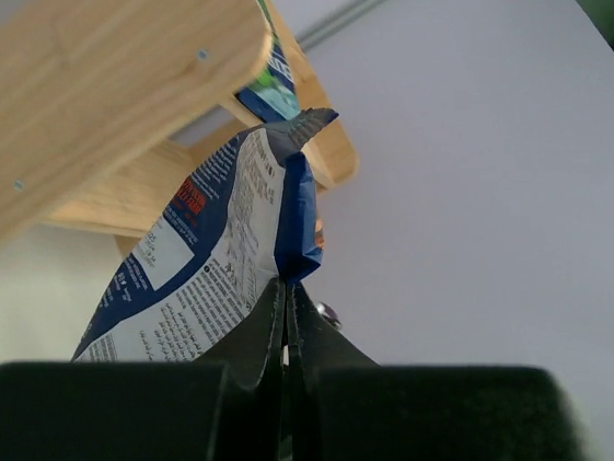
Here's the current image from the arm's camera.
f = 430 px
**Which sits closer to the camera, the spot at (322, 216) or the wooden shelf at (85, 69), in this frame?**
the wooden shelf at (85, 69)

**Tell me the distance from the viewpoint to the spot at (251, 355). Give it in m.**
~0.083 m

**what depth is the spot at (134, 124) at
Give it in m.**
~0.355 m

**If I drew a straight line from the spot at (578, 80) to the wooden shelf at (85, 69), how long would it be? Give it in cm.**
~78.7 cm

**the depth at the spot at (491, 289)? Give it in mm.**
~773 mm

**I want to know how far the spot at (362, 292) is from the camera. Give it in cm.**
~83.6 cm

